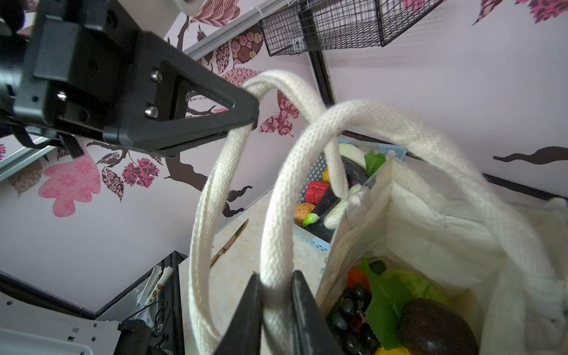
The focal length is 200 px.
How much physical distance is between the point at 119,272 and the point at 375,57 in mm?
951

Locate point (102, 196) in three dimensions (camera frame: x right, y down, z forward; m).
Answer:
(-0.466, 0.070, 0.533)

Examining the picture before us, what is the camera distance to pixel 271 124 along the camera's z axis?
0.689 m

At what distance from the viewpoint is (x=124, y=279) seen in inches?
24.98

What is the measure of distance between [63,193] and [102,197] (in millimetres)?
76

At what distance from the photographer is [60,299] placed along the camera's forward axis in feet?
1.871

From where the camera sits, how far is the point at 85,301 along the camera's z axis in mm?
603

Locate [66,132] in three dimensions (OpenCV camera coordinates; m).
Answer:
(-0.107, -0.017, 0.102)

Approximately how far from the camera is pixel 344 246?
22.2 centimetres

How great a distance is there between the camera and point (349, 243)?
226mm

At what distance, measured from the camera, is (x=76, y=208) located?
20.33 inches

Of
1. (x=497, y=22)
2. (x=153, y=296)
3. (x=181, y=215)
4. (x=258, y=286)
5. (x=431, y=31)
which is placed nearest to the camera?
(x=258, y=286)

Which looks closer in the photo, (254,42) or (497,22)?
(497,22)

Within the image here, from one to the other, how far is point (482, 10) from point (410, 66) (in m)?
0.141

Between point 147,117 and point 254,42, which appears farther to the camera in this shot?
point 254,42

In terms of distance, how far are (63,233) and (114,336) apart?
378 millimetres

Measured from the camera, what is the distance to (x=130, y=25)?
0.381 ft

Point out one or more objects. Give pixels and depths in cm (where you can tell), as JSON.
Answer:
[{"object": "dark fruit", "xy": [436, 325], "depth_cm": 19.0}, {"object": "green cabbage", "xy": [415, 285]}]
